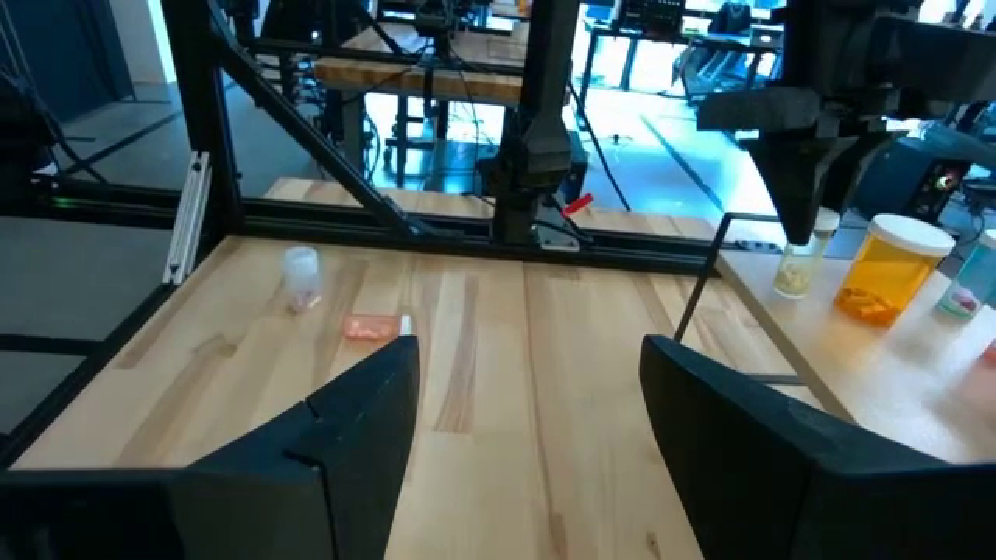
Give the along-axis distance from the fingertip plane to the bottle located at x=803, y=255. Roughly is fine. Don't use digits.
Two hundred thirty-seven millimetres

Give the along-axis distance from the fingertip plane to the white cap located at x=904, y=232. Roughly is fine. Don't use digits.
Two hundred nine millimetres

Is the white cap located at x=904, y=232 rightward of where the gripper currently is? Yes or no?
Yes

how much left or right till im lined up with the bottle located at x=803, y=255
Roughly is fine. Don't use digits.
Right: two hundred five millimetres

